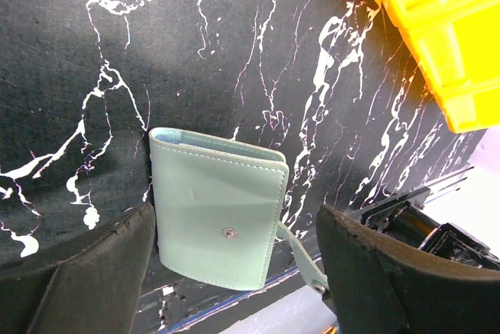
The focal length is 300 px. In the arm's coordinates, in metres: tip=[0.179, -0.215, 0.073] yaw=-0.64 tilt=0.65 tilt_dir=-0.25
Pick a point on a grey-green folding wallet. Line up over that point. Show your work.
Grey-green folding wallet: pixel (219, 177)
Going straight down, the gripper lands at: (214, 185)
Gap right in the picture ≈ 0.003 m
Gap up in the picture ≈ 0.005 m
Picture right, in the arm's axes = (cos(yaw), sin(yaw)) = (cos(-0.64), sin(-0.64)) = (0.802, -0.597)
Picture up, in the arm's axes = (-sin(yaw), cos(yaw)) = (0.597, 0.802)
Move = gap right × picture right + gap up × picture up = 0.003 × (0.802, -0.597) + 0.005 × (0.597, 0.802) = (0.005, 0.002) m
Target = tip + move = (0.179, -0.215) + (0.005, 0.002) = (0.184, -0.213) m
Distance to move = √(0.005² + 0.002²) = 0.005 m
Lined up to begin with (within 0.02 m)? 0.005 < 0.02, so yes
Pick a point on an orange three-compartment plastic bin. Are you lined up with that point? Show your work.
Orange three-compartment plastic bin: pixel (470, 37)
Going straight down, the gripper lands at: (214, 185)
Gap right in the picture ≈ 0.225 m
Gap up in the picture ≈ 0.050 m
Picture right, in the arm's axes = (cos(yaw), sin(yaw)) = (cos(-0.64), sin(-0.64)) = (0.802, -0.597)
Picture up, in the arm's axes = (-sin(yaw), cos(yaw)) = (0.597, 0.802)
Move = gap right × picture right + gap up × picture up = 0.225 × (0.802, -0.597) + 0.050 × (0.597, 0.802) = (0.210, -0.094) m
Target = tip + move = (0.179, -0.215) + (0.210, -0.094) = (0.389, -0.309) m
Distance to move = √(0.210² + (-0.094)²) = 0.230 m
Lined up (within 0.02 m)? 0.230 ≥ 0.02, so no
